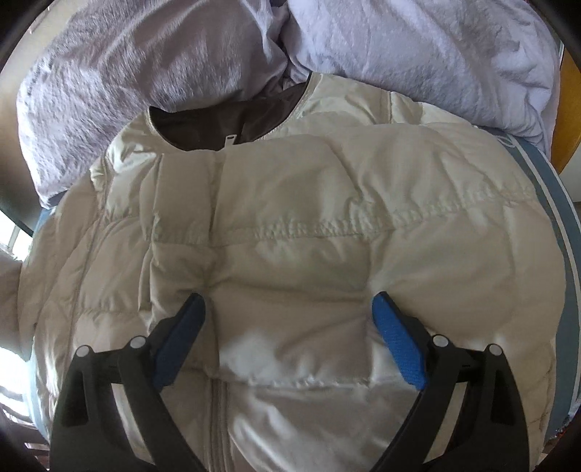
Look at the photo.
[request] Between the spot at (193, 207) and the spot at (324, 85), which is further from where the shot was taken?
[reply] The spot at (324, 85) is deeper.
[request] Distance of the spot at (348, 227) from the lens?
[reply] That's 11.4 cm.
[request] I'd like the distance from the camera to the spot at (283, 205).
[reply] Its depth is about 11.9 cm.
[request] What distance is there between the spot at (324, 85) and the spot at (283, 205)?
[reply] My estimate is 14.4 cm.
